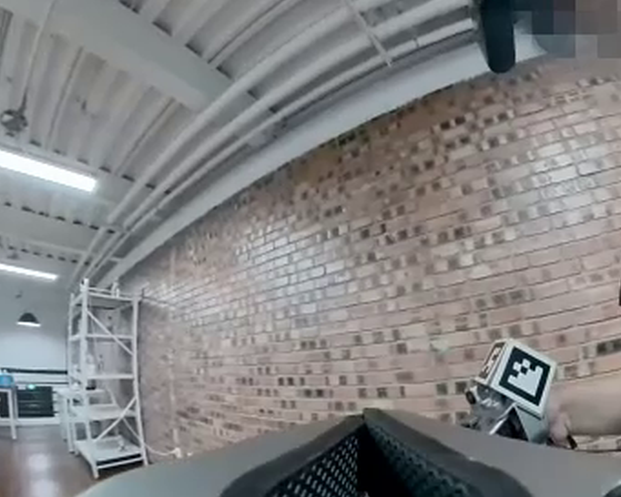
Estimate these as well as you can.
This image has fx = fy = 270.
how far apart the surface at (294, 113) and the brick wall at (405, 228)
a: 3.83m b: 1.32m c: 1.88m d: 2.68m
Answer:
b
How big is the depth gap between the surface at (294, 113) and the brick wall at (405, 228)?
a: 3.58m b: 1.68m c: 7.67m d: 0.78m
Answer:
d
how far away is the surface at (368, 201) from the camera in this shot
a: 1.35m b: 0.75m c: 2.43m
Answer:
a
The surface at (203, 95) — depth?
a: 0.38m b: 0.79m c: 1.63m d: 0.19m
Answer:
c
Distance from the surface at (368, 201) to the surface at (113, 332)?
a: 3.89m b: 16.81m c: 6.34m d: 10.33m
Answer:
a
How far does the camera sit from the surface at (139, 250)?
a: 3.50m b: 14.48m c: 7.12m
Answer:
a
What's the range from the camera to the surface at (113, 332)?
a: 3.42m b: 5.66m
Answer:
a
Estimate the distance between the camera and the surface at (181, 352).
a: 6.81m b: 3.24m c: 2.23m d: 4.69m
Answer:
c
